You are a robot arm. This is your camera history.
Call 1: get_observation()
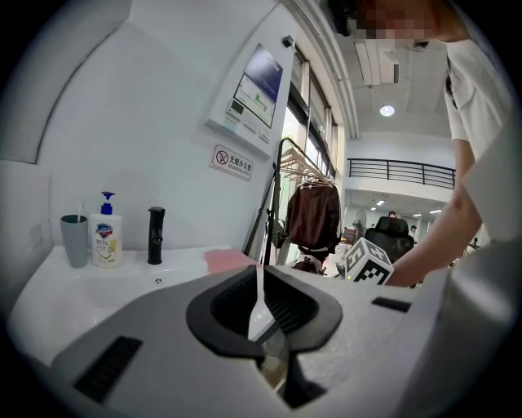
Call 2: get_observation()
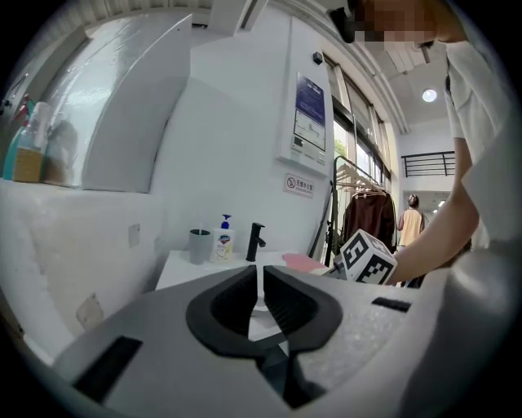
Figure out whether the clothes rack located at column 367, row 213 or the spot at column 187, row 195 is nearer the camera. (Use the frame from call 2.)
The spot at column 187, row 195 is closer.
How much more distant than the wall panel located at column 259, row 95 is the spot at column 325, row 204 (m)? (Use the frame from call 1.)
Close to 0.55 meters.
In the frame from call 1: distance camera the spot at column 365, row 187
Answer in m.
Looks like 4.36 meters.
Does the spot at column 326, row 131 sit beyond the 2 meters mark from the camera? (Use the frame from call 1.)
Yes
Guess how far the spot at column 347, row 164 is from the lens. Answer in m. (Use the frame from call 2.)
About 0.93 meters.
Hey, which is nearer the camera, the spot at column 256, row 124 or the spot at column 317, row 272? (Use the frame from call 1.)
Closer: the spot at column 256, row 124
